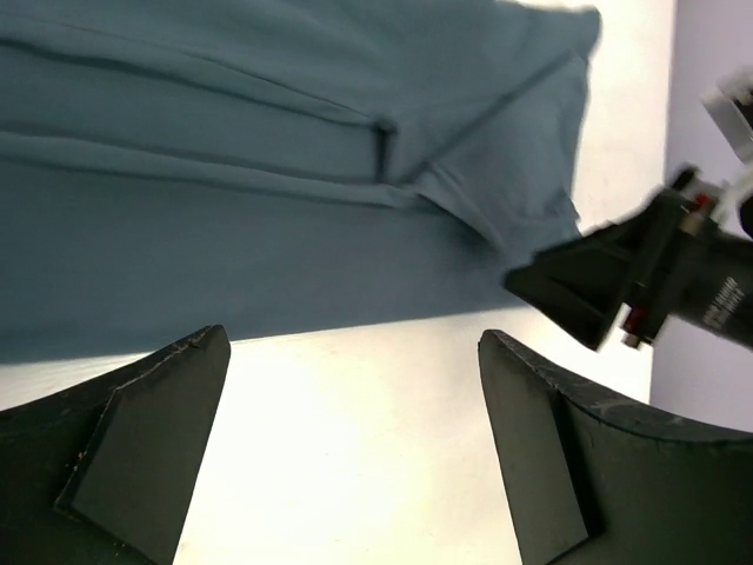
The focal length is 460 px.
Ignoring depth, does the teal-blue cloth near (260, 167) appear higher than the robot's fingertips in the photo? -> Yes.
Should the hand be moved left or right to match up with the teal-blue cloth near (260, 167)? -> I'm going with left.
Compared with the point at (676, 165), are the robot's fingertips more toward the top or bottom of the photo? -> The robot's fingertips are nearer the bottom of the photo than the point at (676, 165).
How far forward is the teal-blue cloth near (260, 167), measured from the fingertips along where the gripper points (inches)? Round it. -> Something like 5 inches.
